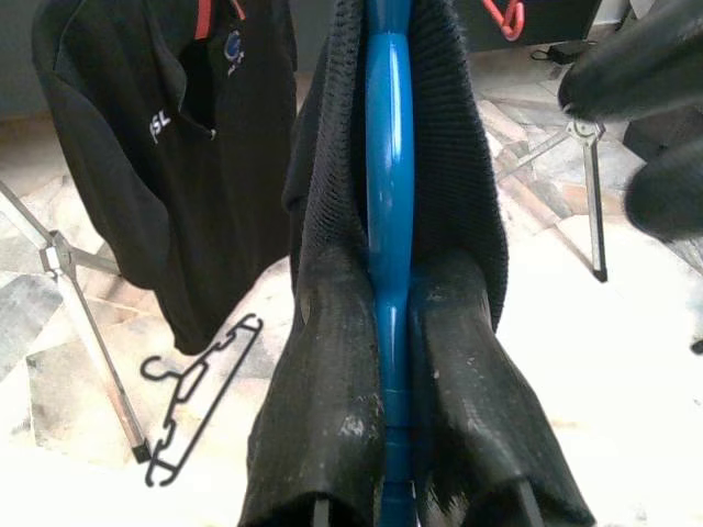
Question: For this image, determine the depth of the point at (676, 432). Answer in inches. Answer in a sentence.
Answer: The distance between the camera and the point at (676, 432) comes out to 32.7 in.

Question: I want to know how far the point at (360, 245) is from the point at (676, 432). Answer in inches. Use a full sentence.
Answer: The actual distance between the point at (360, 245) and the point at (676, 432) is close to 39.4 in.

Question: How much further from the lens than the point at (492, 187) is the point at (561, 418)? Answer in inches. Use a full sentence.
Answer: Subtracting the depth of the point at (492, 187) from that of the point at (561, 418) gives 28.8 in.

